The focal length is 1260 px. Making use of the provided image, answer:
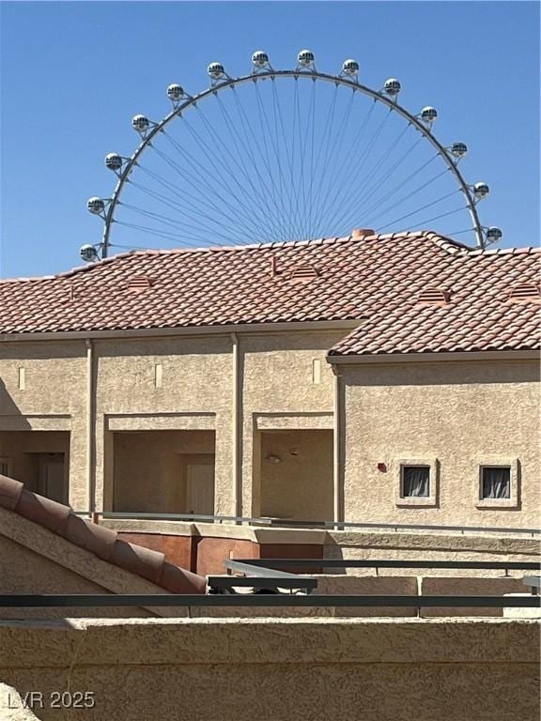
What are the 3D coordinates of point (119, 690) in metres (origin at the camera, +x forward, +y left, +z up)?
(6.73, 0.80, -1.76)

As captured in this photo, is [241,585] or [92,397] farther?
[92,397]

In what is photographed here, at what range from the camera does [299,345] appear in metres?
26.3

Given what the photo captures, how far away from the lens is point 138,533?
2384 centimetres

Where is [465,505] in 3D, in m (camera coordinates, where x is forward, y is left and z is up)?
(22.80, -3.52, -2.62)

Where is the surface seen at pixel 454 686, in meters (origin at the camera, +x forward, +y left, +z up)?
(7.03, -1.02, -1.82)

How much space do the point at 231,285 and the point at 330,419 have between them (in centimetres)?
501

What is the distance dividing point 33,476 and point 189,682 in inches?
1038

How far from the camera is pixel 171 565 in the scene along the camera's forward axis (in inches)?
360

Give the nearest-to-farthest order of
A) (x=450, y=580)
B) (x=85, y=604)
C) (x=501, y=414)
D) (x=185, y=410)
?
(x=85, y=604) → (x=450, y=580) → (x=501, y=414) → (x=185, y=410)

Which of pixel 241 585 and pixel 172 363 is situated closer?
pixel 241 585

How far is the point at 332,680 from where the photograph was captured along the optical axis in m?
6.93

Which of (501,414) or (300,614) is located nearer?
(300,614)

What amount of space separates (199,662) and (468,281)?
67.2 feet

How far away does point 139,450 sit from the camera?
98.6 ft

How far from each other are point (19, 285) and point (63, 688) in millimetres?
26787

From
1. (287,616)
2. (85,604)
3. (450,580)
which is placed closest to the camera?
(85,604)

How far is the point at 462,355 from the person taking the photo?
23.0 meters

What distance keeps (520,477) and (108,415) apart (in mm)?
10108

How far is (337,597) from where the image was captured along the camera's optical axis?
7.00 meters

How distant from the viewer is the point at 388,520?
2348 cm

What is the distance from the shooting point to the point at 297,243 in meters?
30.8

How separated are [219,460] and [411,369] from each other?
530 centimetres
